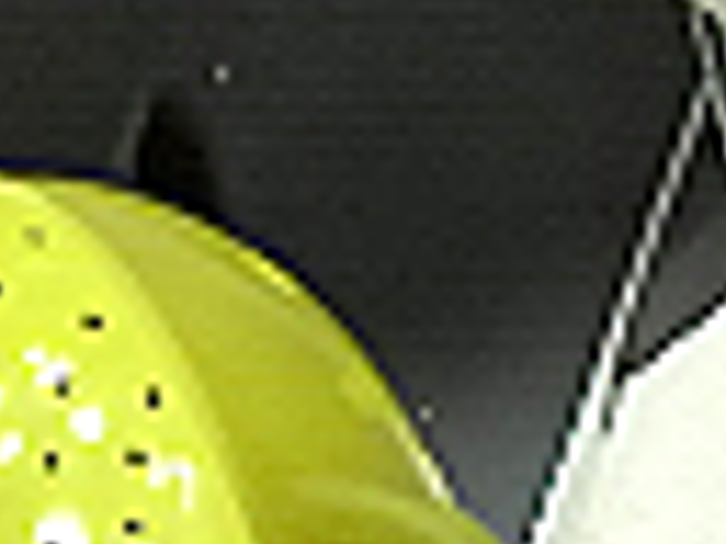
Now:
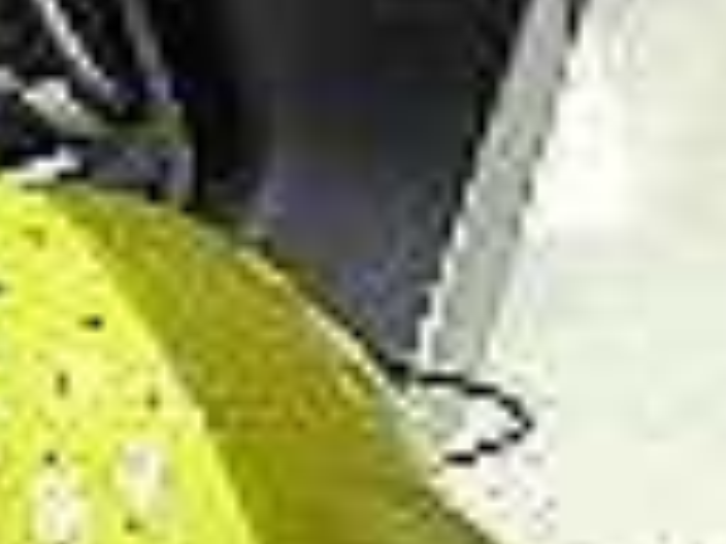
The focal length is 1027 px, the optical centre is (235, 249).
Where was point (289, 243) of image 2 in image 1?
out of view
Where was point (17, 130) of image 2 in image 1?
hidden
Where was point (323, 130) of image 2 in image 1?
hidden
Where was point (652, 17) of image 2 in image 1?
[667, 387]
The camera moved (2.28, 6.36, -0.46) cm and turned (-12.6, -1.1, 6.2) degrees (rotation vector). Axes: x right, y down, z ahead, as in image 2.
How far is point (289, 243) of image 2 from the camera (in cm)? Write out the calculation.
Match in image 1: out of view, so can't triangulate
Estimated depth ≈ 43.0 cm
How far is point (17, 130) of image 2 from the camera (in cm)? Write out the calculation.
Match in image 1: hidden, so can't triangulate
Estimated depth ≈ 42.5 cm
